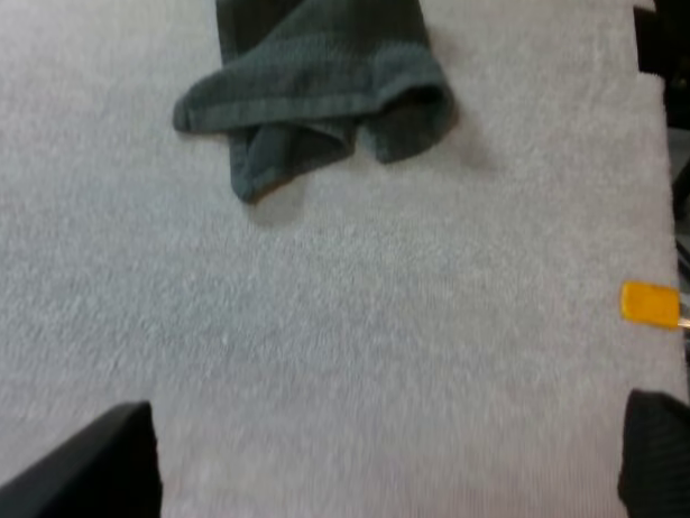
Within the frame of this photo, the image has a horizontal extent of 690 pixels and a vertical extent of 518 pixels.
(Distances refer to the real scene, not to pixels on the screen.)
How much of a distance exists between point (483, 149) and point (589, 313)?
13.9 centimetres

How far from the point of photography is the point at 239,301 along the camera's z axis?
43.3 cm

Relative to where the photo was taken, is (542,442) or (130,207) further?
(130,207)

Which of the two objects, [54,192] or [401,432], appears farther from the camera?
[54,192]

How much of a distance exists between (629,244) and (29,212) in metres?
0.40

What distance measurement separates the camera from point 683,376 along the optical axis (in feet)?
1.34

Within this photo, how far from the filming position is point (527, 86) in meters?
0.52

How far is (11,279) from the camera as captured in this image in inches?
17.38

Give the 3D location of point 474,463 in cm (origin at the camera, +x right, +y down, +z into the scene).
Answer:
(7.2, 11.5, 38.3)

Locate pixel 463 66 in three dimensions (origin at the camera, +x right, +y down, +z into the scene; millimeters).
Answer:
(91, -148, 528)

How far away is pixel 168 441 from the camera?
39.1cm

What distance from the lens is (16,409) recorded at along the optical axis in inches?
15.77

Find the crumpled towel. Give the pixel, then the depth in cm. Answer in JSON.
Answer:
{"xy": [318, 83], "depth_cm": 48.5}

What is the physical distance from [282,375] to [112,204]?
0.17m

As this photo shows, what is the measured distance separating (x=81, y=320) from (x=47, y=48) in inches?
9.37

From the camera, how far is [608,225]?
0.46 m

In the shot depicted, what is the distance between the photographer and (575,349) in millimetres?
416
